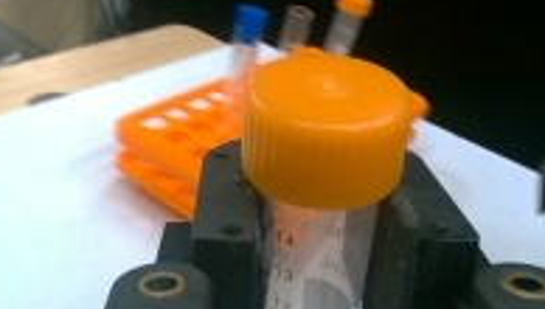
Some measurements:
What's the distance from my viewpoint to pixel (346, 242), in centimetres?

9.0 centimetres

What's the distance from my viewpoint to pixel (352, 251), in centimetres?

9.1 centimetres

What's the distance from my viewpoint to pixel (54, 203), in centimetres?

37.7 centimetres

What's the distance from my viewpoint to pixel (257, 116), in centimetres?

8.6 centimetres

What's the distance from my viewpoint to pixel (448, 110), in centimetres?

118.6 centimetres

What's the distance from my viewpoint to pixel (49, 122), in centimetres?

45.3 centimetres

